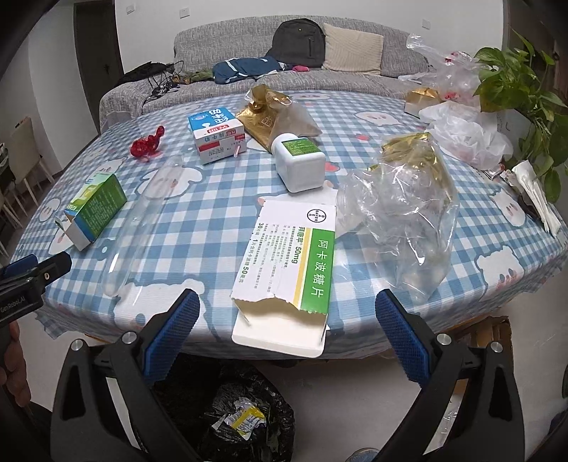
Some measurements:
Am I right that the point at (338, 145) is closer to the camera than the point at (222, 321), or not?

No.

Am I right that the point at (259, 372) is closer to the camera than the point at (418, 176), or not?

No.

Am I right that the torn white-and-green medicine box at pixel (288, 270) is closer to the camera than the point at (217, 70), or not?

Yes.

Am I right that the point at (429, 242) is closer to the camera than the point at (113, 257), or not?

Yes.

